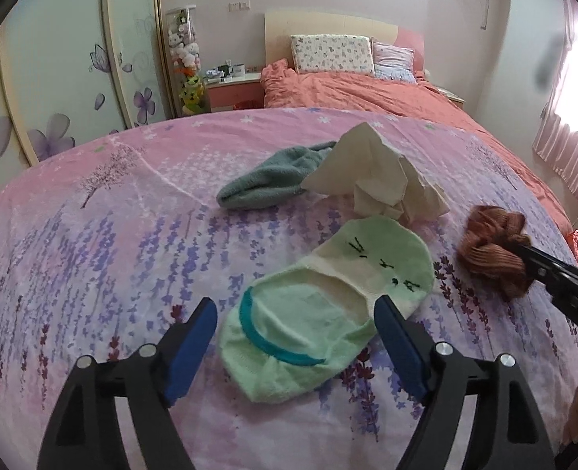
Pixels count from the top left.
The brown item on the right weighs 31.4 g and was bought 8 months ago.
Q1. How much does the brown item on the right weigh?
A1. The brown item on the right weighs 31.4 g.

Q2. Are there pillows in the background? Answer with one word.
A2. Yes

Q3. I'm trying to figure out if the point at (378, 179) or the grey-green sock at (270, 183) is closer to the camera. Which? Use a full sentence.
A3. Looking at the point at (378, 179) and the grey-green sock at (270, 183), what sits nearer the lens is the point at (378, 179).

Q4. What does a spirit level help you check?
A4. Whether a surface is level

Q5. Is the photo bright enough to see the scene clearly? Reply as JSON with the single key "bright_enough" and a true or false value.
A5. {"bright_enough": true}

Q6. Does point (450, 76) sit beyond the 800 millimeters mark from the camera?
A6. yep

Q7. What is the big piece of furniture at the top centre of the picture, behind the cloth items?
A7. It is a bed with a headboard.

